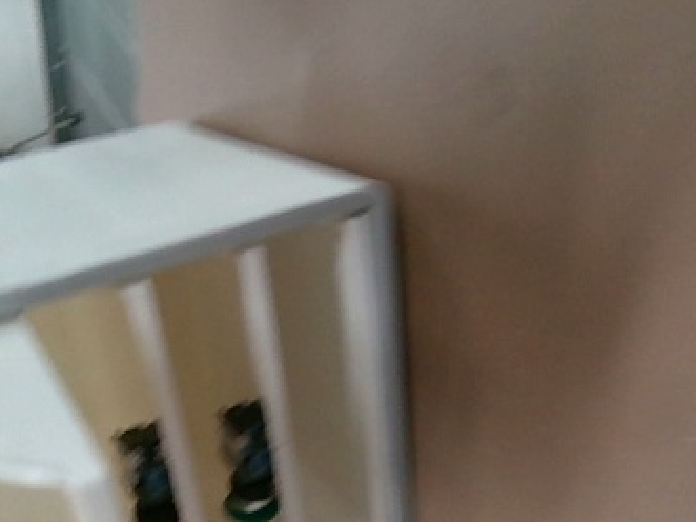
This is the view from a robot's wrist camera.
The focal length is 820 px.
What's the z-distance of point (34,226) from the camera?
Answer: Point (34,226) appears at a camera distance of 18.7 inches.
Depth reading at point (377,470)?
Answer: Measured from the camera, point (377,470) is 21.4 inches away.
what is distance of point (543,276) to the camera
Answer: The camera depth at point (543,276) is 15.4 inches.
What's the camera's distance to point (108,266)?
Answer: Point (108,266) appears at a camera distance of 15.8 inches.
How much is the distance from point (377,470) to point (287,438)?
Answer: Between point (377,470) and point (287,438), the distance is 3.3 inches.
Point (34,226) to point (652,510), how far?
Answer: Going straight from point (34,226) to point (652,510) covers 14.4 inches.
